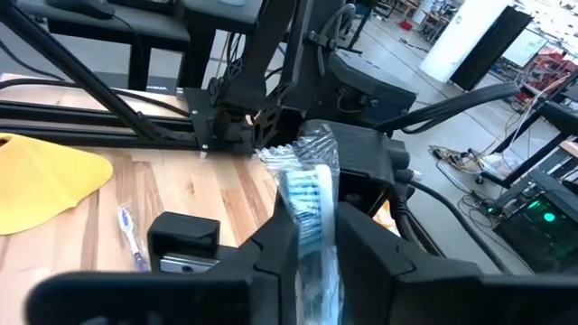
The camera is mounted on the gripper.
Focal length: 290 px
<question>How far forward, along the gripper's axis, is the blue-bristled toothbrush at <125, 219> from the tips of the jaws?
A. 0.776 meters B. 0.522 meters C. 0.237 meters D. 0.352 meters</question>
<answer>C</answer>
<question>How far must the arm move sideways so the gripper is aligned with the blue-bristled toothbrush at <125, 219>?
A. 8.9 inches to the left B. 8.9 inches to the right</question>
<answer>A</answer>
